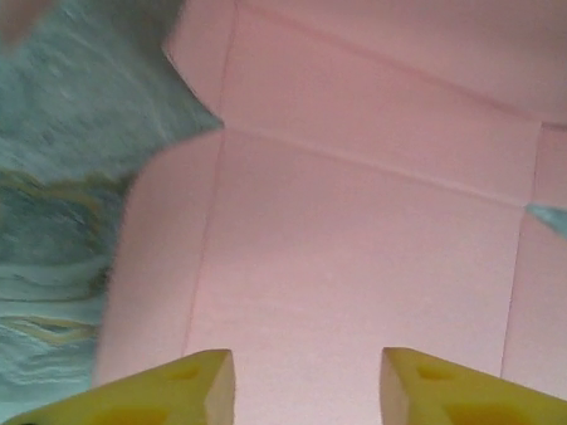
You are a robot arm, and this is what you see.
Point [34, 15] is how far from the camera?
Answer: About 0.134 meters
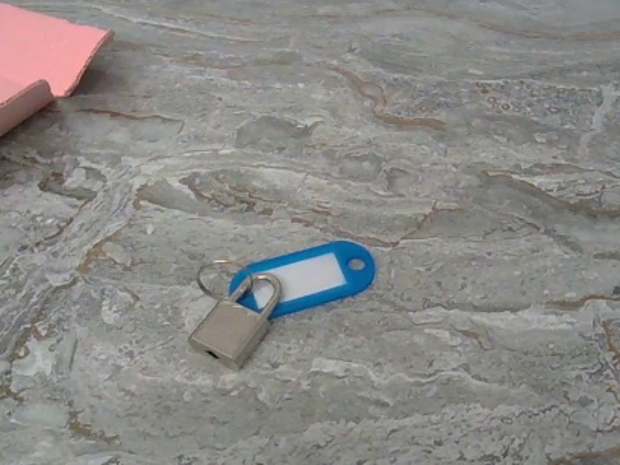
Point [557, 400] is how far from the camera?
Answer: About 0.162 meters
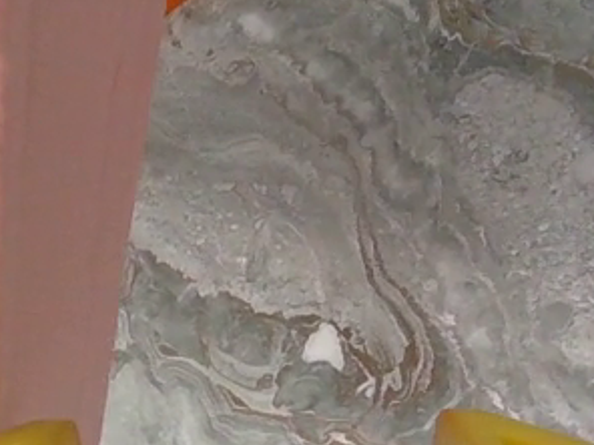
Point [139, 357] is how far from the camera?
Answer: About 0.402 meters
